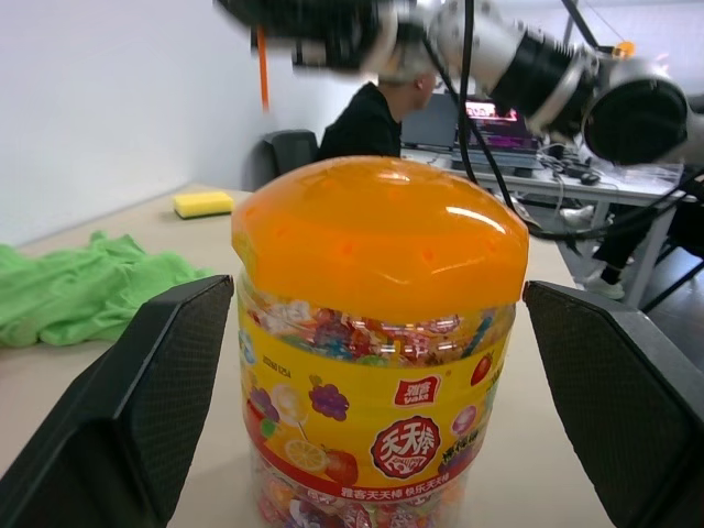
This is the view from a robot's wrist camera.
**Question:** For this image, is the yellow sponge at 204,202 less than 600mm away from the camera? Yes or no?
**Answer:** no

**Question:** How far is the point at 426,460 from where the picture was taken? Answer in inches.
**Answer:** 7in or so.

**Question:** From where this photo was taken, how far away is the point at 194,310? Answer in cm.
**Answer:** It's 8cm away.

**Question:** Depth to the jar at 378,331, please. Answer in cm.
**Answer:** That's 16cm.

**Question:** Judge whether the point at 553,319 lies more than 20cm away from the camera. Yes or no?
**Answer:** no

